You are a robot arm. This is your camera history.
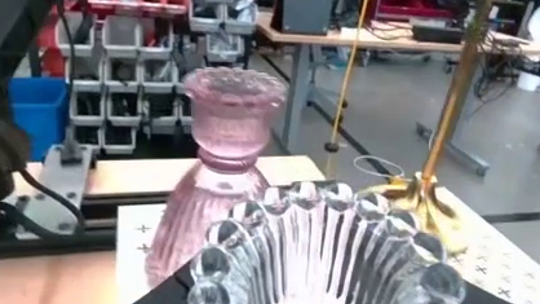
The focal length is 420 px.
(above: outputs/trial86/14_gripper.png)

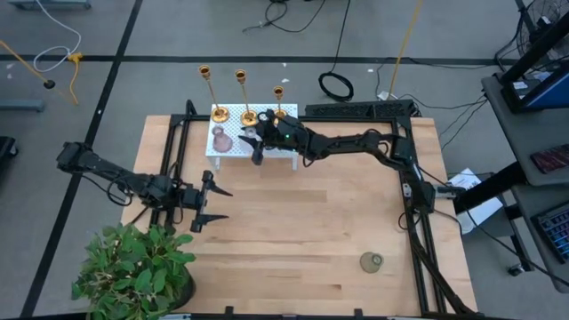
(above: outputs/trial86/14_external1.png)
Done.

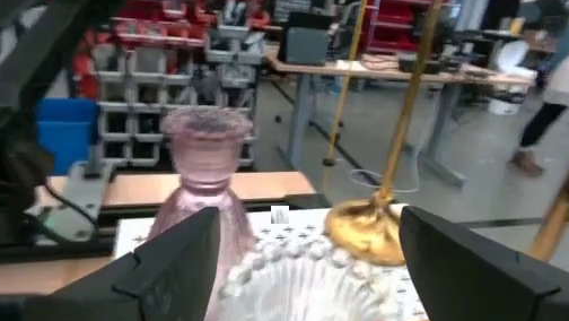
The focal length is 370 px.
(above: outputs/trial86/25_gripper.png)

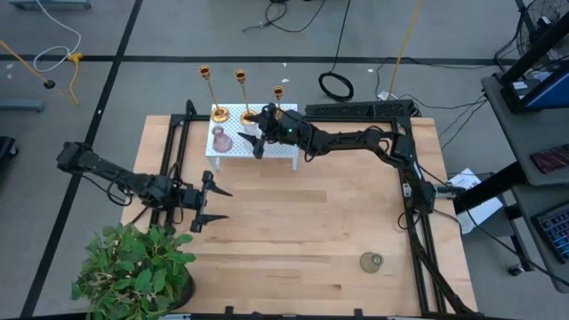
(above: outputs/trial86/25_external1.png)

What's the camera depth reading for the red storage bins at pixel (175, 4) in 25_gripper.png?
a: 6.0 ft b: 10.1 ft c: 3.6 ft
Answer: a
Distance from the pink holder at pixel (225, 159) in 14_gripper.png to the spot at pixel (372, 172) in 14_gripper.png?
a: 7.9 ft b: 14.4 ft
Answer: a
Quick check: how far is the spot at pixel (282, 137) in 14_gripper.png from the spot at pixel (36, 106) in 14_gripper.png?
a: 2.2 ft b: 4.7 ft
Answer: b
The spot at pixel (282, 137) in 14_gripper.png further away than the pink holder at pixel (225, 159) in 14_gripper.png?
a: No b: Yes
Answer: b
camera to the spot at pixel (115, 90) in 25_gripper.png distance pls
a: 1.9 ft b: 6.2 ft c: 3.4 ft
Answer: b
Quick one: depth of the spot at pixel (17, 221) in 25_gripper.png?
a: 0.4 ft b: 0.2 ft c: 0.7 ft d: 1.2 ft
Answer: d
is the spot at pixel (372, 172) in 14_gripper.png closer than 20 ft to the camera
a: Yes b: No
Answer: a
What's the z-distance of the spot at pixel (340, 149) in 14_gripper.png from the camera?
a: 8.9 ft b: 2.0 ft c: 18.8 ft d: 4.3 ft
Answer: a
